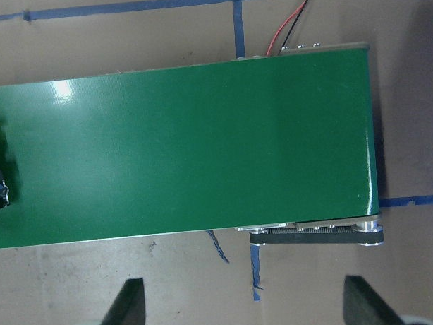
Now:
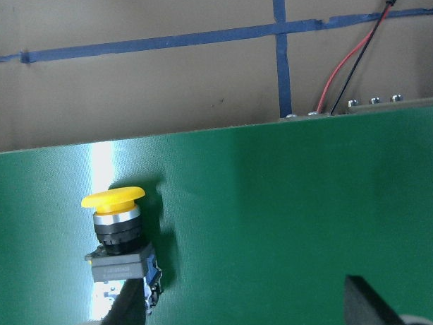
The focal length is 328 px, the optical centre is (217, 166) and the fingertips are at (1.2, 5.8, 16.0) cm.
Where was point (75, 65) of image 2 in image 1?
[69, 23]
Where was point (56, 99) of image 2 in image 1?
[53, 51]
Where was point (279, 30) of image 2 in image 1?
out of view
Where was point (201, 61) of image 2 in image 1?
[173, 21]
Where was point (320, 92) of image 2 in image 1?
[267, 47]
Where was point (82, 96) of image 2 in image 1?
[76, 49]
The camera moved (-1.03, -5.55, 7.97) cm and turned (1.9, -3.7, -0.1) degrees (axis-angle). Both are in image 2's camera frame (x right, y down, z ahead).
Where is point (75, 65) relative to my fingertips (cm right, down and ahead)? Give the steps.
In image 1: (69, 23)
Lens distortion: small
Without the rotation = (69, 23) rotated by (-1.9, 3.7, 0.1) degrees = (96, 39)
Disparity in y = 39 - 65 = -26 px
Pixels from centre = 39 - 166 = -127 px
Depth = (focal length * move down - pixels from centre * move ahead) / disparity = (328 * (-5.55) - (-127) * 7.97) / (-26) = (-1820.4 - (-1012.19)) / (-26) = -808.21 / (-26) = 31.1 cm
Right of the camera = (x - centre x) * depth / focal length = (75 - 217) * 31.1 / 328 = -13.5 cm
Down from the camera = (y - centre y) * depth / focal length = (65 - 166) * 31.1 / 328 = -9.6 cm
Offset = (right, down, depth) - fingertips = (-13.5, -9.6, 31.1) - (1.2, 5.8, 16.0) = (-14.7, -15.4, 15.1) cm
Between the fingers? no
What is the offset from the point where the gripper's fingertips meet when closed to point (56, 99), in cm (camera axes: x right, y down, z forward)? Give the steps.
In image 1: (53, 51)
Lens distortion: small
Without the rotation = (53, 51) rotated by (-1.9, 3.7, 0.1) degrees = (80, 66)
Disparity in y = 66 - 99 = -33 px
Pixels from centre = 66 - 166 = -100 px
Depth = (focal length * move down - pixels from centre * move ahead) / disparity = (328 * (-5.55) - (-100) * 7.97) / (-33) = (-1820.4 - (-797)) / (-33) = -1023.4 / (-33) = 31.0 cm
Right of the camera = (x - centre x) * depth / focal length = (56 - 217) * 31.0 / 328 = -15.2 cm
Down from the camera = (y - centre y) * depth / focal length = (99 - 166) * 31.0 / 328 = -6.3 cm
Offset = (right, down, depth) - fingertips = (-15.2, -6.3, 31.0) - (1.2, 5.8, 16.0) = (-16.4, -12.1, 15.0) cm
Between the fingers? no
